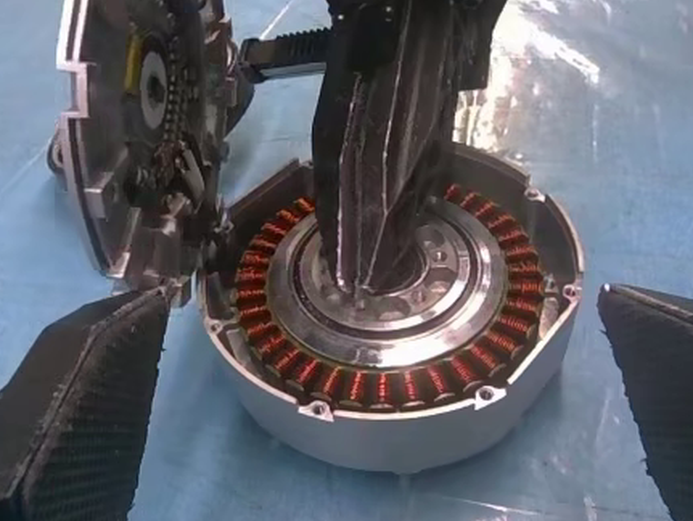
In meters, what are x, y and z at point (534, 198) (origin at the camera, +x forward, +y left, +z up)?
(0.164, -0.048, 0.016)

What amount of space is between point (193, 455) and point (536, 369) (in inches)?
3.35

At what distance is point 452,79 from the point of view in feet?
0.478

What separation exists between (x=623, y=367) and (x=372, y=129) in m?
0.073

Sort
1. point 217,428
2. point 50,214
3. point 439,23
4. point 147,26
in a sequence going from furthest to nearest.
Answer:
1. point 50,214
2. point 217,428
3. point 439,23
4. point 147,26

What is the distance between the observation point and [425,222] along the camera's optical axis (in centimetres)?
16.4

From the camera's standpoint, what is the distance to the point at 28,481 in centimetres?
5.8

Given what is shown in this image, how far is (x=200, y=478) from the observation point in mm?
153

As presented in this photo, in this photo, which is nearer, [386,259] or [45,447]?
[45,447]

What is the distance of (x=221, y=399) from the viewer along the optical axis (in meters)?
0.167

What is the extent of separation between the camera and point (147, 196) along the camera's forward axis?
12.5 centimetres

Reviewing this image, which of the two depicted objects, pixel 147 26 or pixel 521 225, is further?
pixel 521 225

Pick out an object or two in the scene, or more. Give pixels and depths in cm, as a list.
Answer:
- motor housing (394, 325): 14.6 cm
- lid (145, 82): 12.0 cm

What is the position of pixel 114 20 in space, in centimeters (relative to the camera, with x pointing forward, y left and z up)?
(10.6, 4.0, 4.1)

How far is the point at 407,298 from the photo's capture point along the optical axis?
15.0 centimetres

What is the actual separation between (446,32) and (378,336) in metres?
0.070

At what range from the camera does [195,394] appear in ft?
0.555

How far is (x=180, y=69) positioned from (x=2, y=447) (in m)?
0.097
